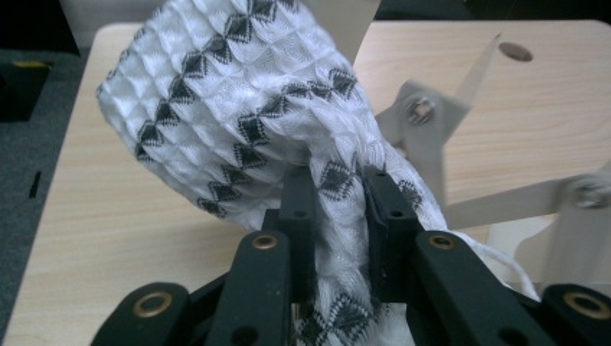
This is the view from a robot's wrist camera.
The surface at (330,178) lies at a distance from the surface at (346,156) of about 0.007 metres.
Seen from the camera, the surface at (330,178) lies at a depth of 0.085 metres.
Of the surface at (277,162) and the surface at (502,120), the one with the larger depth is the surface at (502,120).
